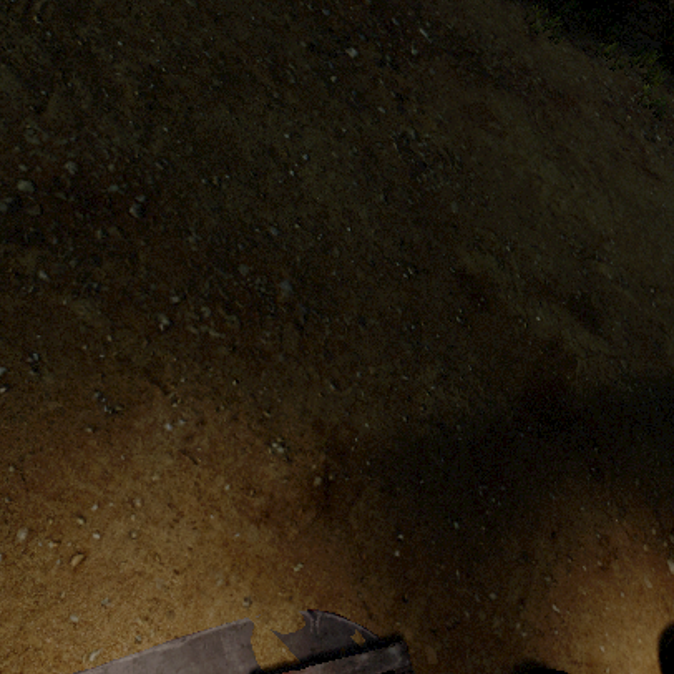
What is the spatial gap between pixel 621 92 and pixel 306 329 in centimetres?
1041

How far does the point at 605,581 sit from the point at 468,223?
4036 millimetres

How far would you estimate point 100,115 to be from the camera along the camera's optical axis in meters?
4.45

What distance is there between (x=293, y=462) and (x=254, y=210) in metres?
2.33

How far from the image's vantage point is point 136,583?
311 centimetres

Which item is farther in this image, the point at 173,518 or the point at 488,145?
the point at 488,145

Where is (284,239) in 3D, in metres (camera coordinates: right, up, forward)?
(-0.51, 0.88, 4.92)

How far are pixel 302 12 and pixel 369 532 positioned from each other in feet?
20.5

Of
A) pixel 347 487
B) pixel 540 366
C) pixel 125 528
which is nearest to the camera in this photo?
pixel 125 528

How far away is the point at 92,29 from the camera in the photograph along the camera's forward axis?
4881 millimetres

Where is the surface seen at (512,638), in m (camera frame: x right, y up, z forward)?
(1.40, -2.47, 4.39)

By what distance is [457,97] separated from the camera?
7.96m

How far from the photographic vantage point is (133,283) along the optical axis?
3948mm

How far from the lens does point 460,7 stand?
9.65 m

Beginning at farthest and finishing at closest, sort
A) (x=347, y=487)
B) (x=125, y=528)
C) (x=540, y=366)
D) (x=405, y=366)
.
(x=540, y=366), (x=405, y=366), (x=347, y=487), (x=125, y=528)

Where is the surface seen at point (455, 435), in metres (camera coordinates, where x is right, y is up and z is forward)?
(1.06, -0.93, 5.03)

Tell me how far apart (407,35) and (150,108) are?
15.4 feet

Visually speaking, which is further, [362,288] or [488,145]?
[488,145]

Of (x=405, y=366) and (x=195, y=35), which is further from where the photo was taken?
(x=195, y=35)

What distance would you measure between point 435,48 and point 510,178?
2.35 metres

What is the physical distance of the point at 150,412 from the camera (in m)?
3.62

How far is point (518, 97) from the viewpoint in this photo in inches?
356

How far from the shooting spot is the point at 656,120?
40.0 feet
